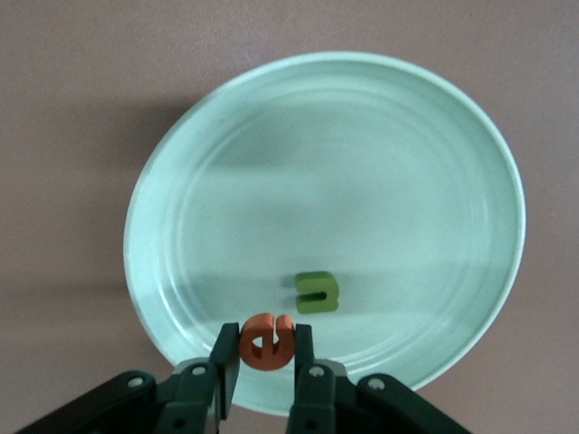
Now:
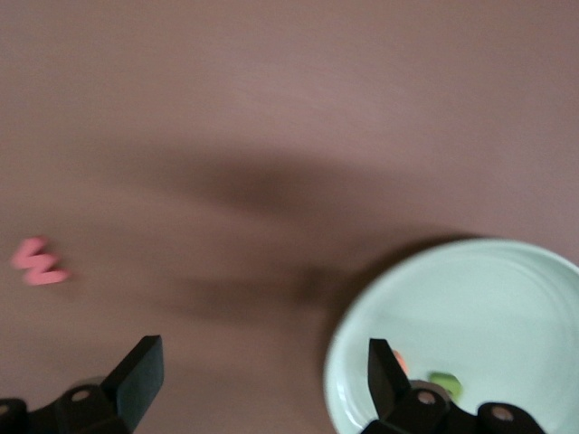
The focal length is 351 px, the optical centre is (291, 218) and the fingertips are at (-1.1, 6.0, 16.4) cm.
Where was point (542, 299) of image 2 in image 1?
[411, 142]
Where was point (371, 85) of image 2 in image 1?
out of view
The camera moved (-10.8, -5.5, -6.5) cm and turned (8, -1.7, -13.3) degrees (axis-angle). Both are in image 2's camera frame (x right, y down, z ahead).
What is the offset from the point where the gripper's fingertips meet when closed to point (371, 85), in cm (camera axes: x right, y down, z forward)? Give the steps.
Match in image 1: out of view, so can't triangulate
Depth ~ 21.8 cm
Right of the camera = (x - centre x) * depth / focal length = (371 - 291) * 21.8 / 351 = 5.0 cm
Down from the camera = (y - centre y) * depth / focal length = (85 - 218) * 21.8 / 351 = -8.3 cm
Offset = (right, down, depth) - fingertips = (5.0, -8.3, 21.8) - (-1.1, 6.0, 16.4) = (6.1, -14.3, 5.4) cm
If I closed now, would that point be between the fingertips? no
